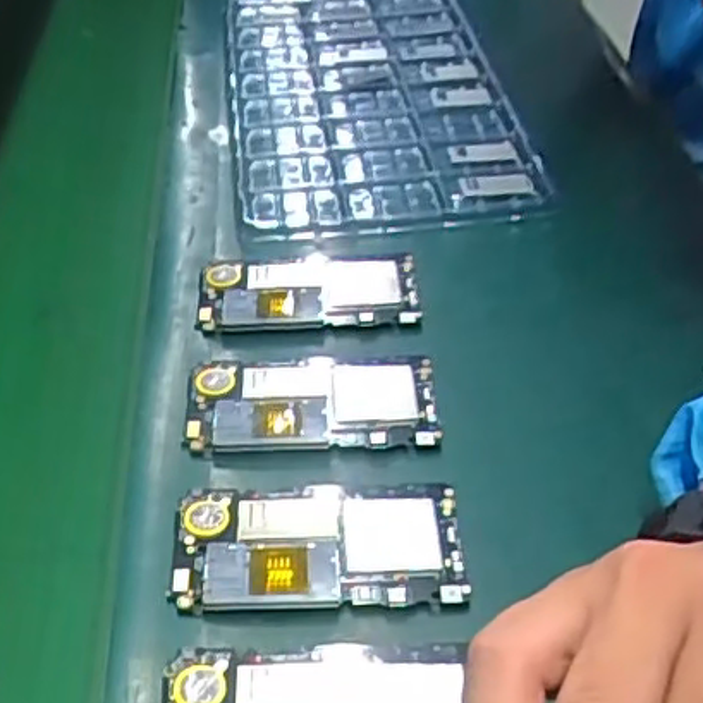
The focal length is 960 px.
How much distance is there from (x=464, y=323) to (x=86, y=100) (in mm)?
590

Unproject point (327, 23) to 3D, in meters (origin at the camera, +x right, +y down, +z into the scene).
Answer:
(-0.022, -0.285, 0.863)

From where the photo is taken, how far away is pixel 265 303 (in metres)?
0.549

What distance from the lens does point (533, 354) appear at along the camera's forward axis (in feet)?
1.761

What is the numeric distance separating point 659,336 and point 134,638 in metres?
0.335

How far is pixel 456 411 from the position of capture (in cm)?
48.7

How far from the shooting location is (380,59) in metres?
0.813

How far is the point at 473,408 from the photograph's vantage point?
0.490m

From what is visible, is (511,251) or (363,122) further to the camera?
(363,122)

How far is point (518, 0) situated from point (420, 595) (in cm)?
63.5

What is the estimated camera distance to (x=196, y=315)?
552mm

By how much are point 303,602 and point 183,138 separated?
430mm

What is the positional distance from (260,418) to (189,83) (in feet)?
1.310

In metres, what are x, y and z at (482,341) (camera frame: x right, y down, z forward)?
(0.072, -0.005, 0.540)

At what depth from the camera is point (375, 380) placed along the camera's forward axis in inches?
19.96

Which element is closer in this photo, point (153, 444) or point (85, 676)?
point (85, 676)

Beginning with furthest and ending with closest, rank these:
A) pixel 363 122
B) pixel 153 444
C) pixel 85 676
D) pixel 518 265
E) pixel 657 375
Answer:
pixel 363 122, pixel 518 265, pixel 657 375, pixel 153 444, pixel 85 676

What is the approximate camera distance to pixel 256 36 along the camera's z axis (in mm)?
848

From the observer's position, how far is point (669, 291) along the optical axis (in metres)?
0.590

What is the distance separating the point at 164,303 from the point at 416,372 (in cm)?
15.8

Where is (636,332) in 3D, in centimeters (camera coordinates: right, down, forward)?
(15.9, -1.0, 55.4)

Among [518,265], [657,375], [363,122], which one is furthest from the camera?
[363,122]
